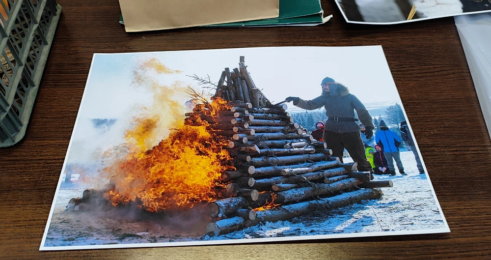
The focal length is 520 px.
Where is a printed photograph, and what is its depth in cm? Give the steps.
Pixel: (240, 152)
Edges: (66, 158), (417, 143)
Size in the image = sqrt((417 - 66)**2 + (158 - 143)**2) = 351 px
Actual size ~ 41.0 cm
Depth = focal length * actual size / size in the image = 520 * 41.0 / 351 = 60.7 cm
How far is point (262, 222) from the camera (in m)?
0.552
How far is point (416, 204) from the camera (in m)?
0.567
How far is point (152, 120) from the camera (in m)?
0.621
